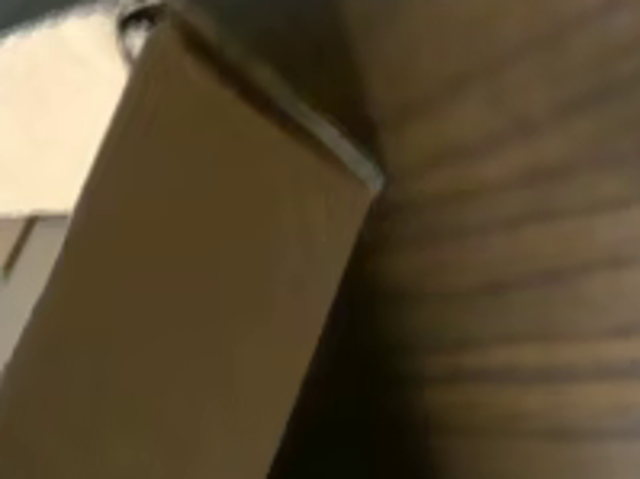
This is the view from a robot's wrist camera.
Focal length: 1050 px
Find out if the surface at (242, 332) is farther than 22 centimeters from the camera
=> No
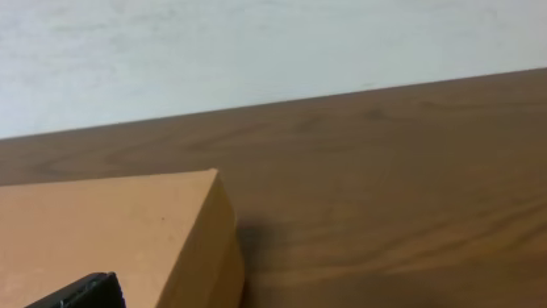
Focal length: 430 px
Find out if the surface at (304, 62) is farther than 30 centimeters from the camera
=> Yes
